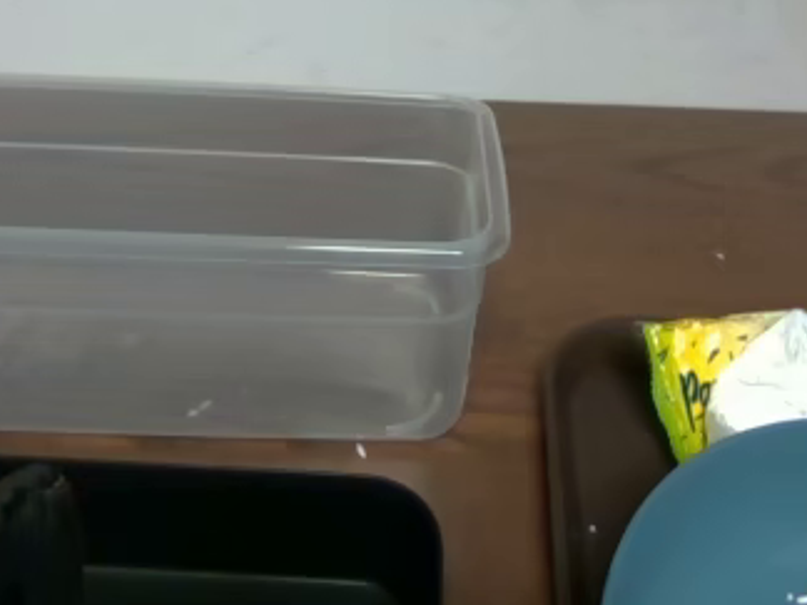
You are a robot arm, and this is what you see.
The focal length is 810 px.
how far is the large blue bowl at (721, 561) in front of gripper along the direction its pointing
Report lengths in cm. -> 11.3 cm
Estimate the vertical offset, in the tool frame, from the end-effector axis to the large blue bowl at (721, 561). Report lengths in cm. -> down 13.7 cm
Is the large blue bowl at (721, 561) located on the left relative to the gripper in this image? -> no
